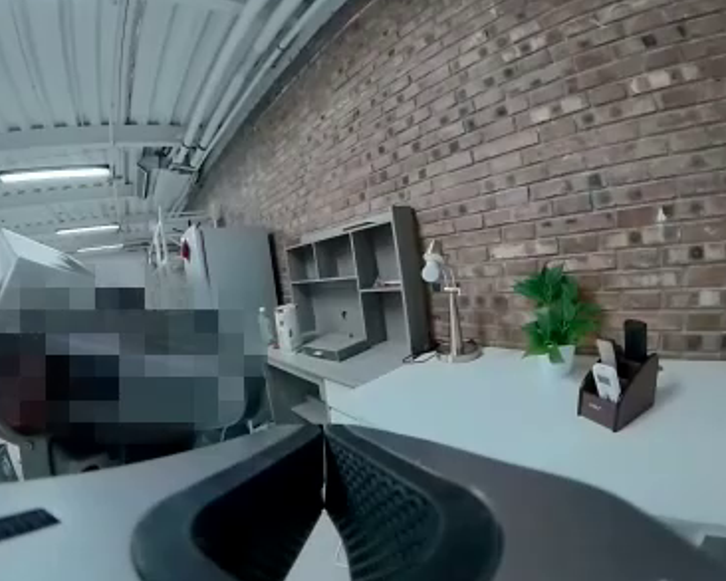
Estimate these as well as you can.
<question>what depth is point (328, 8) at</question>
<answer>Approx. 4.2 ft.</answer>
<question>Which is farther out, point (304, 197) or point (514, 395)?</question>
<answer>Point (304, 197).</answer>
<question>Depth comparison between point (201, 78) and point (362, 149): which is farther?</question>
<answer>Point (201, 78).</answer>
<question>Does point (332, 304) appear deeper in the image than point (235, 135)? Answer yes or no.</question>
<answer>No.</answer>
